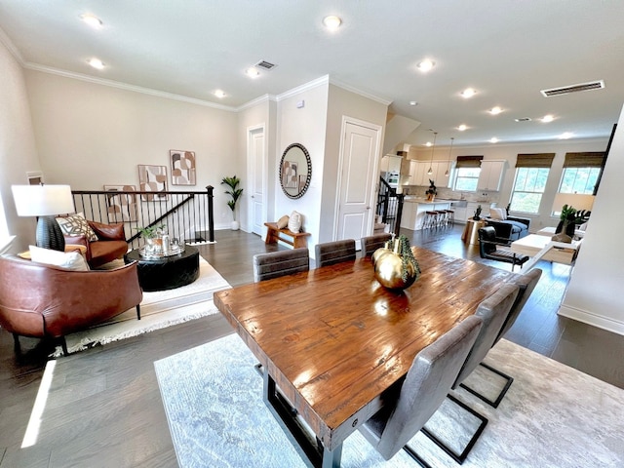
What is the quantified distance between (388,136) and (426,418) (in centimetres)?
590

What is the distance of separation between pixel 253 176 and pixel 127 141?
248cm

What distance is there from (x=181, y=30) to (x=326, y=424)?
3729 millimetres

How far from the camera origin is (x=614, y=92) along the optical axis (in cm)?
371

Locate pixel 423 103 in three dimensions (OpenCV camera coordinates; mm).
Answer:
(2107, -2456, 4750)

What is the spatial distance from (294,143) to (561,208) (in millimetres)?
4407

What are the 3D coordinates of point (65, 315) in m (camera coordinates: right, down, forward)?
(-1.78, 0.59, 1.82)

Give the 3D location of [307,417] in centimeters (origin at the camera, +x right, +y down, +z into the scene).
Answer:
(-1, 56, 77)

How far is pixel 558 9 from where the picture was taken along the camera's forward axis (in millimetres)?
2062

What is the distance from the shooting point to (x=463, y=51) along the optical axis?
2.79 m

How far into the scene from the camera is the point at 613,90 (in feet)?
12.0

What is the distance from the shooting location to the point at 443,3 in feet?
6.79

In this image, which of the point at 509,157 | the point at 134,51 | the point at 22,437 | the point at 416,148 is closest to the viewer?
the point at 22,437

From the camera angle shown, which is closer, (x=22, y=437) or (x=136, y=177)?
(x=22, y=437)

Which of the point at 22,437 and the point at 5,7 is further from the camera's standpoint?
the point at 5,7

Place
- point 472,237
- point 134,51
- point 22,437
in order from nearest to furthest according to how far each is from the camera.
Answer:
point 22,437 → point 134,51 → point 472,237

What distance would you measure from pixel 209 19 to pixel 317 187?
2.47 m

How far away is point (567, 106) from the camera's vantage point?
4500 millimetres

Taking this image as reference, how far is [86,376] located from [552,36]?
193 inches

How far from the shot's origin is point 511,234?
5.64 metres

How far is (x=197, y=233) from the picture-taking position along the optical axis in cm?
608

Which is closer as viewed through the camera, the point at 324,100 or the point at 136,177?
the point at 324,100

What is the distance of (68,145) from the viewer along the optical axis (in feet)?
14.6
